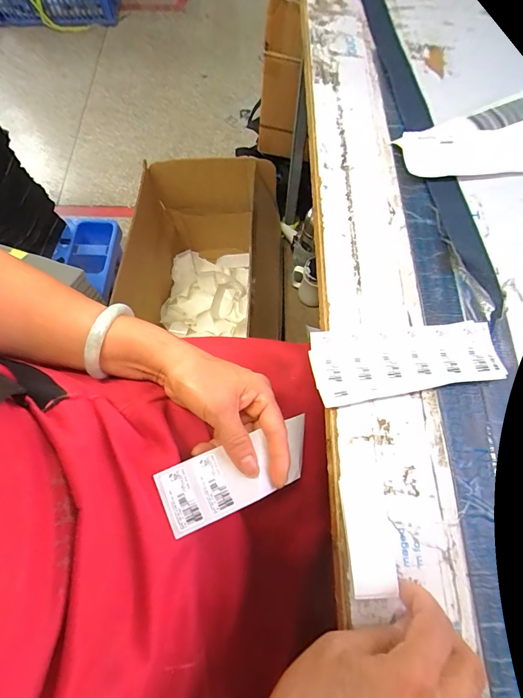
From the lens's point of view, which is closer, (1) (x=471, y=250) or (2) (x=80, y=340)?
(2) (x=80, y=340)

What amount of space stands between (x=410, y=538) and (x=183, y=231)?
106.7cm

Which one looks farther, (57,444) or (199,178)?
(199,178)

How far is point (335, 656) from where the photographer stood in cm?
19.4

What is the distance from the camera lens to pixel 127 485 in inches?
10.27

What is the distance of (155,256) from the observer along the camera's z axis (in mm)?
1121

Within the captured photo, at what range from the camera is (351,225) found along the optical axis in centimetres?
37.4

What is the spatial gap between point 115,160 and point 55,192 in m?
0.26

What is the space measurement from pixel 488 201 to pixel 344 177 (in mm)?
159

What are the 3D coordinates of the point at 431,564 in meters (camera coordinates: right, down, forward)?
(0.124, 0.157, 0.260)

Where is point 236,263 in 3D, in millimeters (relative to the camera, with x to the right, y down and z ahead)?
(-83, -285, 1196)

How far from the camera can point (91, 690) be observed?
0.18 m

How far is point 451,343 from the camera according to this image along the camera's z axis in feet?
1.04

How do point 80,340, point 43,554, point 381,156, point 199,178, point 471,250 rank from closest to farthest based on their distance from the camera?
point 43,554
point 80,340
point 471,250
point 381,156
point 199,178

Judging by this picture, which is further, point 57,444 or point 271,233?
point 271,233

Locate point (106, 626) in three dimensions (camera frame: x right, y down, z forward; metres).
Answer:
(-0.085, 0.153, 0.197)

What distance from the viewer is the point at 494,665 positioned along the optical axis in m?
0.23

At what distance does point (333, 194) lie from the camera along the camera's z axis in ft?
1.29

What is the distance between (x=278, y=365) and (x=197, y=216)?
79.6 cm

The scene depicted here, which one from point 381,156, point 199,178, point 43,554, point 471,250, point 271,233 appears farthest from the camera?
point 271,233

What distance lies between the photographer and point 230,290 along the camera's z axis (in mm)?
1146

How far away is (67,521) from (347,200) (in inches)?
14.92

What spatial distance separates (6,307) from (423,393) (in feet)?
1.16
